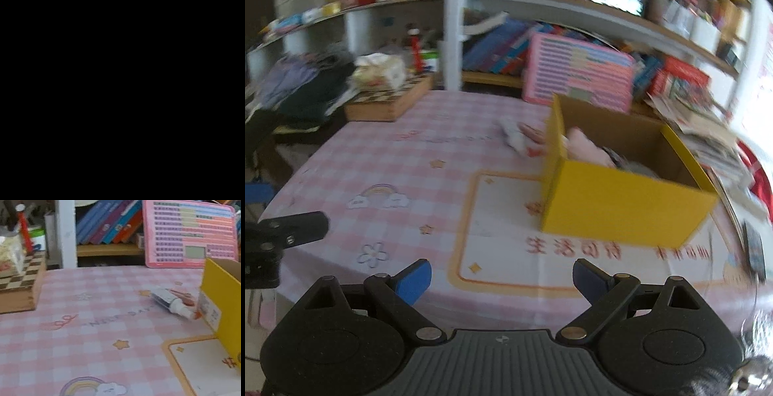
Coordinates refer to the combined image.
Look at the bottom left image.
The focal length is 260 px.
(1) which is nearer, the tube @ x=174, y=303 or the point at x=122, y=228
Solution: The tube @ x=174, y=303
(2) So how far away from us is the point at x=194, y=356 in this picture? (Unit: inches)
Solution: Approximately 15.7 in
(3) distance camera the point at x=81, y=301
(Unit: inches)
Solution: Approximately 21.9 in
(4) Find the distance between the point at x=175, y=348 and the camera. (Unit: inches)
Solution: Approximately 16.3 in
